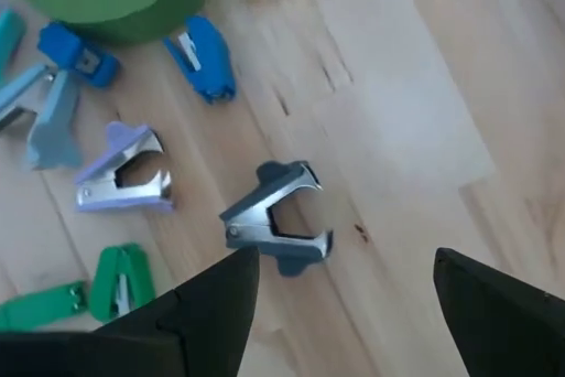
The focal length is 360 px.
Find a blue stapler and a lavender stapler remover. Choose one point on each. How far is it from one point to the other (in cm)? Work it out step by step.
Blue stapler: pixel (205, 51), depth ~ 17.0 cm
Lavender stapler remover: pixel (110, 193), depth ~ 17.8 cm
Gap in the image plane ~ 8.4 cm
Depth gap = 17.8 - 17.0 = 0.8 cm
Total distance = sqrt(gap in the image plane**2 + depth gap**2) = sqrt(8.4**2 + 0.8**2) = 8.4 cm
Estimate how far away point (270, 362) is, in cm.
18.7
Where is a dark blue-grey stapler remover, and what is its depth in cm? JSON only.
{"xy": [252, 217], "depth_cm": 17.0}
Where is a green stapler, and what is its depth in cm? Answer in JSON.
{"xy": [73, 294], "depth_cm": 18.5}
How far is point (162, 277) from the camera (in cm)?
19.2
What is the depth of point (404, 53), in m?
0.177
